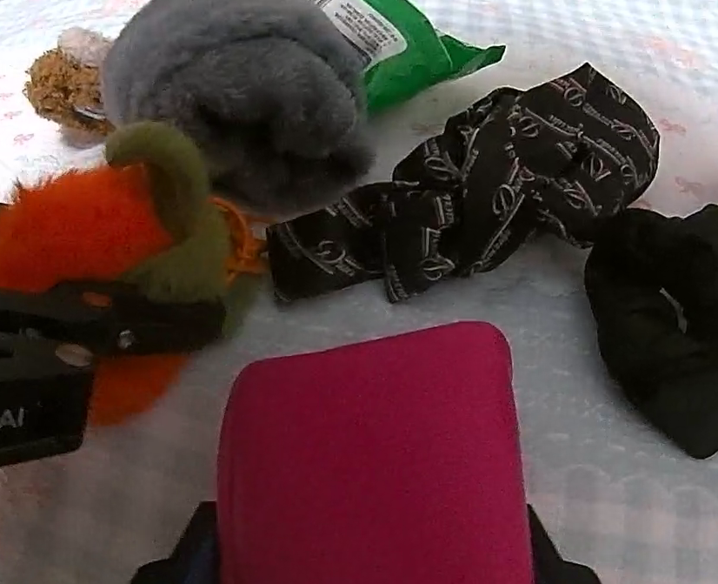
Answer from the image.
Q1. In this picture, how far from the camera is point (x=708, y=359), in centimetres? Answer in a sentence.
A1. Point (x=708, y=359) sits 13.2 cm from the camera.

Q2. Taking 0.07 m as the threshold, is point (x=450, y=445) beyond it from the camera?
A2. Yes.

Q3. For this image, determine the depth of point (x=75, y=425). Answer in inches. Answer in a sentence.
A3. In this image, the depth of point (x=75, y=425) is roughly 3.8 in.

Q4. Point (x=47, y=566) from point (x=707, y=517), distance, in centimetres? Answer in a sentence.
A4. Going straight from point (x=47, y=566) to point (x=707, y=517) covers 19.2 cm.

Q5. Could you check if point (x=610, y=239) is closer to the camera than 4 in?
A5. No.

